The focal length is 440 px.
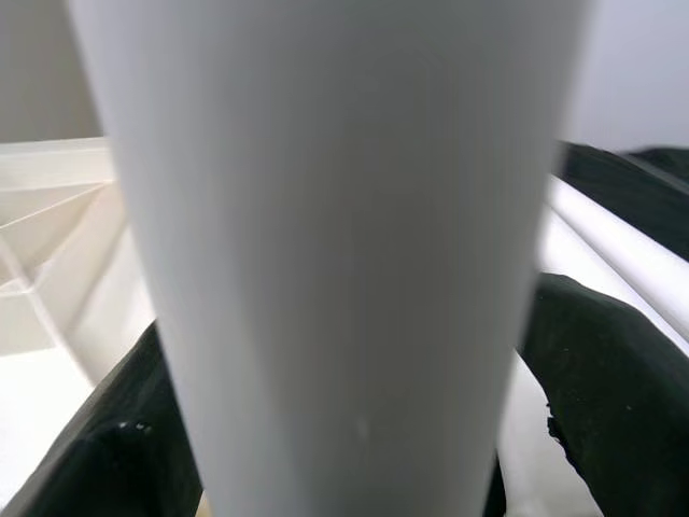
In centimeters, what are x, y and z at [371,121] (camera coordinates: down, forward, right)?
(-1.2, 4.0, 0.3)

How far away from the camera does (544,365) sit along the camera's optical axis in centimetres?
8.0

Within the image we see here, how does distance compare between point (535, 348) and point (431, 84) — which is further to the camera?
point (535, 348)

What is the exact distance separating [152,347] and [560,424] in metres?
0.074

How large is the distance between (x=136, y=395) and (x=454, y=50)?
6.1cm

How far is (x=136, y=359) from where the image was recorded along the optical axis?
0.069 metres

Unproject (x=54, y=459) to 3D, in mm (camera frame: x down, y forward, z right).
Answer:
(27, 57, -38)

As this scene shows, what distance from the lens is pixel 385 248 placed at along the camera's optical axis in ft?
0.147

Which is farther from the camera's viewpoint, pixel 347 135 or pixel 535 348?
pixel 535 348

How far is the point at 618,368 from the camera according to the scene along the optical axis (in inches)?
2.56

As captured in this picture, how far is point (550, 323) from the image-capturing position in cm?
7.6

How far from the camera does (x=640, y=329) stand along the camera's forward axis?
0.066 meters

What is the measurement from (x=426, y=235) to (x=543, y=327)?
0.148ft

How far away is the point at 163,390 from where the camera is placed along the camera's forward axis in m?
0.062

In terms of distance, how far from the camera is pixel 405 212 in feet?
0.144

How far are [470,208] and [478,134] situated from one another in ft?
0.039

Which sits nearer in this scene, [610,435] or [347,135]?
[347,135]

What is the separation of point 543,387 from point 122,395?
0.234 feet

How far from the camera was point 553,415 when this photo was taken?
0.077m

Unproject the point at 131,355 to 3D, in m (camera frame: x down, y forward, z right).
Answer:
(0.017, 0.070, -0.034)

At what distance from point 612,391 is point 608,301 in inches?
0.58
